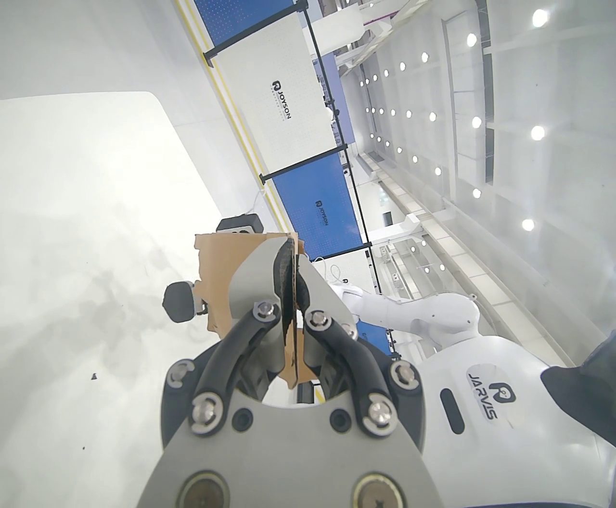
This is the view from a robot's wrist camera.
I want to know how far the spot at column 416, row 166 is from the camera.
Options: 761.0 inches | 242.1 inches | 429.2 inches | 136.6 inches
242.1 inches
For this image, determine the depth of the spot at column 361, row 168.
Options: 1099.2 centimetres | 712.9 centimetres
712.9 centimetres
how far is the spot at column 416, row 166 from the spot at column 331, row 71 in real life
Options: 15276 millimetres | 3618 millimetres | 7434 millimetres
3618 millimetres
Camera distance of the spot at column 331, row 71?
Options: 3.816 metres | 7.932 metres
3.816 metres
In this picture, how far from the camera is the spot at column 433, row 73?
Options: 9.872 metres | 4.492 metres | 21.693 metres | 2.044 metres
4.492 metres
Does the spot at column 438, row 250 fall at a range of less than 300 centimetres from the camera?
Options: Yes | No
No
